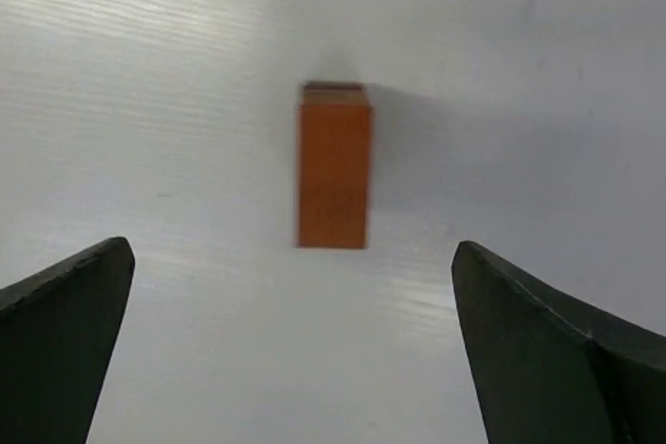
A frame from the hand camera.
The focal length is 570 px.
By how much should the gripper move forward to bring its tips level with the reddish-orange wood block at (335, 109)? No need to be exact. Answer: 0.08 m.
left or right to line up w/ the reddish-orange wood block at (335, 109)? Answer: Right.
